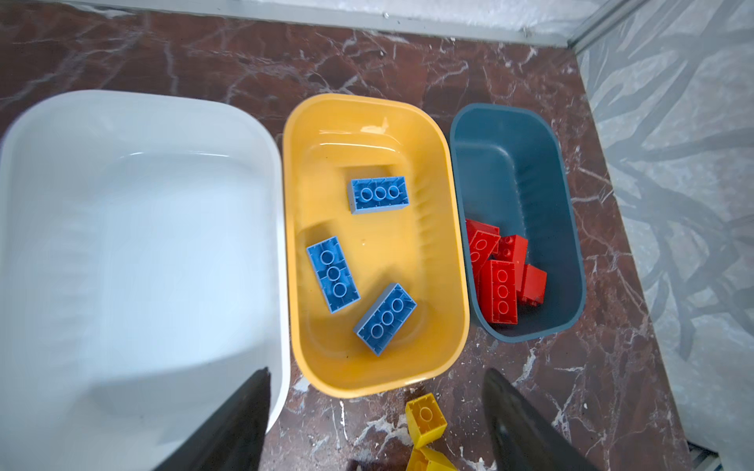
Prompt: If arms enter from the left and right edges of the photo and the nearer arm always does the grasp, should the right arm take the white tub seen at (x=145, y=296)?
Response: no

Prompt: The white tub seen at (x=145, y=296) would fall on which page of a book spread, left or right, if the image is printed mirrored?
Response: right

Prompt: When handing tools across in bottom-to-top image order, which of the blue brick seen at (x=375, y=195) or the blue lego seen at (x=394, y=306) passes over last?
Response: the blue brick

